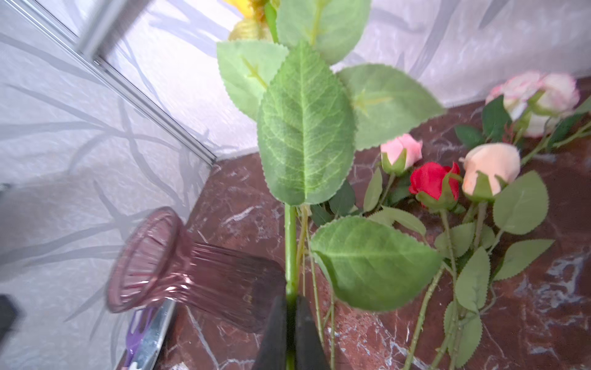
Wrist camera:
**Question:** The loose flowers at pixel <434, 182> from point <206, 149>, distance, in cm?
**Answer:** I'd say 68.4 cm.

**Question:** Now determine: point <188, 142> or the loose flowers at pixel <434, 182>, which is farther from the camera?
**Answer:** The farther one is point <188, 142>.

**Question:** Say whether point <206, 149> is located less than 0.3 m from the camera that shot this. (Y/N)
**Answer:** N

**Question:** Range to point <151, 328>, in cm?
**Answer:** That's 43.5 cm.

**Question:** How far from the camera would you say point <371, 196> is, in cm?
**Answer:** Its depth is about 31.7 cm.

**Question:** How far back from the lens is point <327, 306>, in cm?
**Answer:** It's 29.4 cm away.

